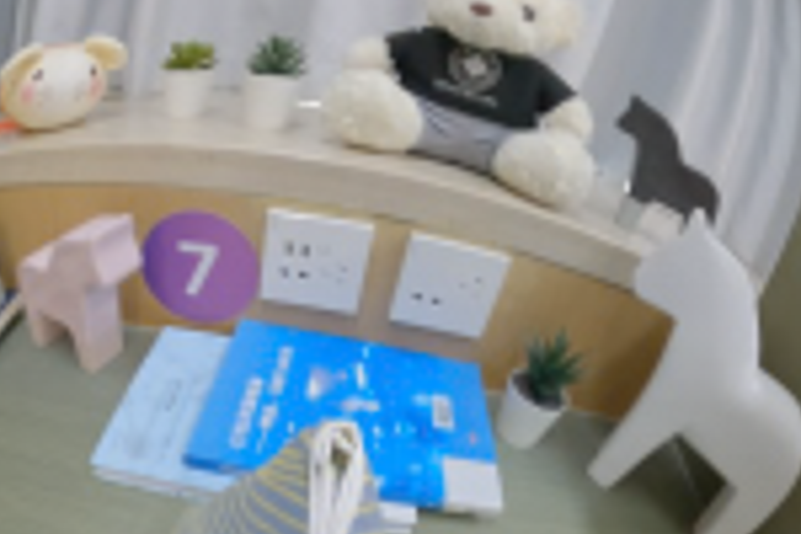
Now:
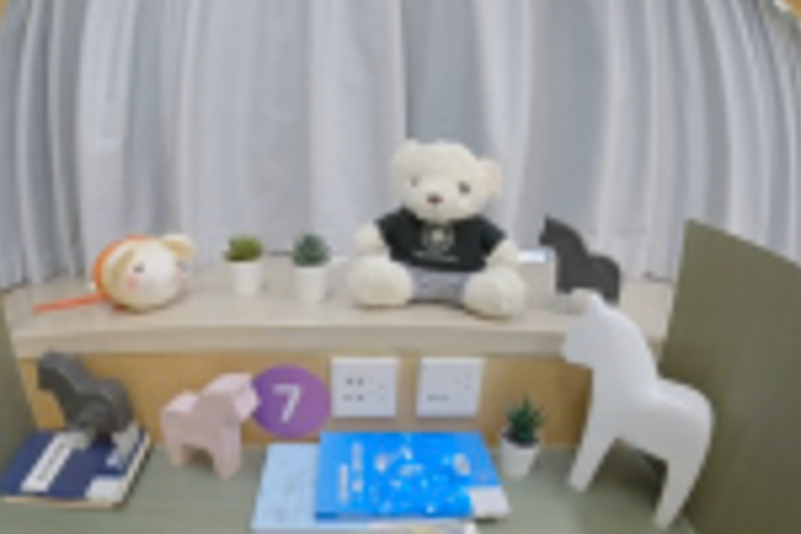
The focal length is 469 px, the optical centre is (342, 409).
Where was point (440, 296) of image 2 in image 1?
[460, 154]
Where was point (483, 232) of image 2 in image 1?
[544, 82]
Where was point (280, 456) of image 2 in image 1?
[171, 348]
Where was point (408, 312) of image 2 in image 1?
[406, 163]
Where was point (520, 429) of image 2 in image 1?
[542, 380]
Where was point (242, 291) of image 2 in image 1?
[176, 113]
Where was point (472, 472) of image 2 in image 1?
[456, 429]
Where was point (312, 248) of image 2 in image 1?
[281, 56]
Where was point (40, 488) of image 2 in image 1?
out of view
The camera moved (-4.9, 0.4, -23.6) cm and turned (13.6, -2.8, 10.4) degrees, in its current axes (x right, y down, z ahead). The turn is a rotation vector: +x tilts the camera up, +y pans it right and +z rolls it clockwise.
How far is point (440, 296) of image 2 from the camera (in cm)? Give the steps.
In image 1: (460, 154)
Lens distortion: too large to triangulate
Estimated depth: about 66.1 cm
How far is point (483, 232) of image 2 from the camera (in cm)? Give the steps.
In image 1: (544, 82)
Lens distortion: too large to triangulate
Estimated depth: about 61.3 cm
